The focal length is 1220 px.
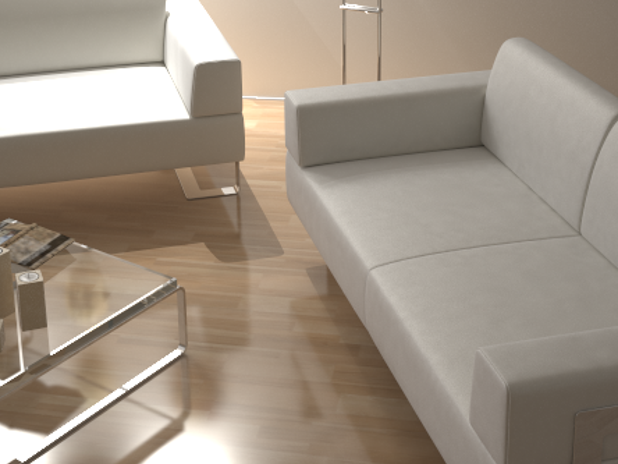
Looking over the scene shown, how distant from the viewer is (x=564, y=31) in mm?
5151

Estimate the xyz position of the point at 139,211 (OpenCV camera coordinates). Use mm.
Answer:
(-618, -77, 4477)

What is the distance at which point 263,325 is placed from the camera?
3.75 m

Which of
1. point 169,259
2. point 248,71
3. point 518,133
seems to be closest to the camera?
point 518,133

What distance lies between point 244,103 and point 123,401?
2326 millimetres

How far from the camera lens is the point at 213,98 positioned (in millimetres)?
4255

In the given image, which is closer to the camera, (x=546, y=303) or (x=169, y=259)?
(x=546, y=303)

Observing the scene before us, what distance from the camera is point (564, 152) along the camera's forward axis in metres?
3.44

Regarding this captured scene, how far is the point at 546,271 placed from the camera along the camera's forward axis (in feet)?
10.5

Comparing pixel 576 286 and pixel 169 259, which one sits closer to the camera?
pixel 576 286

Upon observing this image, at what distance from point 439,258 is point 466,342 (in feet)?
1.32

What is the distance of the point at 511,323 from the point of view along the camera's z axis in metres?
2.96

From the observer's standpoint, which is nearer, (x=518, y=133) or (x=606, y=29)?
(x=518, y=133)

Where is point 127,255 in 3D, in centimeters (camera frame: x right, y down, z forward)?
(-61, 8, 416)

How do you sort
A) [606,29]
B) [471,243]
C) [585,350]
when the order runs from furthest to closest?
[606,29]
[471,243]
[585,350]

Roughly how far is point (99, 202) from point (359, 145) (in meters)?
1.16

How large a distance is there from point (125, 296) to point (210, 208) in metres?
1.13

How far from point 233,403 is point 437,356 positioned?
74 cm

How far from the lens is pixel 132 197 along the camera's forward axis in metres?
4.58

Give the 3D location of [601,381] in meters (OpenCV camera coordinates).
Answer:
(0.56, 0.28, 2.45)

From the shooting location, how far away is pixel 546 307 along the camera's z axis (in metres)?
3.03

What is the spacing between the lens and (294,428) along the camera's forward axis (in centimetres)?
329

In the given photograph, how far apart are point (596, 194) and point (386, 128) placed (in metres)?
0.83
